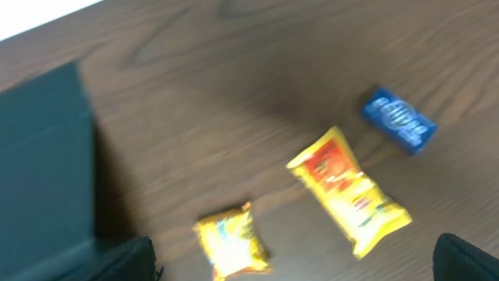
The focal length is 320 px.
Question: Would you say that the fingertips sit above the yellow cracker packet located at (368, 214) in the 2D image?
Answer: no

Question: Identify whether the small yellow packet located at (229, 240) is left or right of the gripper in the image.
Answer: left

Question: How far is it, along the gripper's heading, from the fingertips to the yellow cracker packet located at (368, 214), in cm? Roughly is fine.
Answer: 19

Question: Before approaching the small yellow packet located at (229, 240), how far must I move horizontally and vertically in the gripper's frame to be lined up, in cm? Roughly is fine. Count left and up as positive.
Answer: 6, -15

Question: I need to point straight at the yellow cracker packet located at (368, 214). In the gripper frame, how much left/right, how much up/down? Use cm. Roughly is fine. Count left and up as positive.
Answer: -8, -13

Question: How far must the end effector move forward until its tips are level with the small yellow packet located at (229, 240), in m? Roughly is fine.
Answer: 0.18

